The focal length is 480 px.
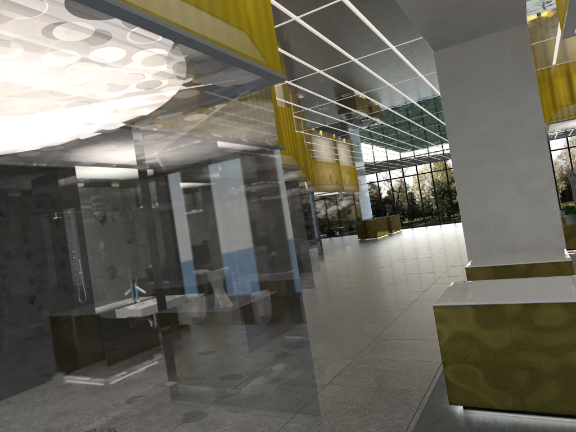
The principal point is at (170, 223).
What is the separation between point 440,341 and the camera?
5.02 m

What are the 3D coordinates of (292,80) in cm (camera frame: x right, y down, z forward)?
(318, -375, 1258)

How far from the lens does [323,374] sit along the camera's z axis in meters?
6.87

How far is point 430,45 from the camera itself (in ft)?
32.0

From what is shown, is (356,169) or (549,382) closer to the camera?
(549,382)

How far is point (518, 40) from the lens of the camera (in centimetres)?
930

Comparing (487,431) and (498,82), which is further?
(498,82)

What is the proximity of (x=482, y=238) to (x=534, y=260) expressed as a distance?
3.01m

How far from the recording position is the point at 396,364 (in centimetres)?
685

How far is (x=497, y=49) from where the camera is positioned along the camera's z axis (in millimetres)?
9511

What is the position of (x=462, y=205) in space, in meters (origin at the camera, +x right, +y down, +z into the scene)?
(6.09, -0.37, 10.03)

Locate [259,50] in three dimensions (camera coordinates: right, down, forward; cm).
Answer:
(95, -185, 516)

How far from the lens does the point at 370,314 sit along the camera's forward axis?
10420 mm

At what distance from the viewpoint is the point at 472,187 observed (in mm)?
9904

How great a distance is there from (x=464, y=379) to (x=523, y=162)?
21.5 feet

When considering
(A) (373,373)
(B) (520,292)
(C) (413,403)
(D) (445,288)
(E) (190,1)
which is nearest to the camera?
(E) (190,1)

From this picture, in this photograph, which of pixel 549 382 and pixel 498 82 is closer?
pixel 549 382

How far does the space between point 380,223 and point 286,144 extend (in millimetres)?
27976

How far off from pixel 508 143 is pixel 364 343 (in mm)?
5162

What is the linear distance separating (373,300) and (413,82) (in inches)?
284

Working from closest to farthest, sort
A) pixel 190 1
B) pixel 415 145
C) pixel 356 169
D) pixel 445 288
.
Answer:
pixel 190 1
pixel 445 288
pixel 415 145
pixel 356 169

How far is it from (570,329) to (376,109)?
15.0m

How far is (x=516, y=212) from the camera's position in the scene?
374 inches
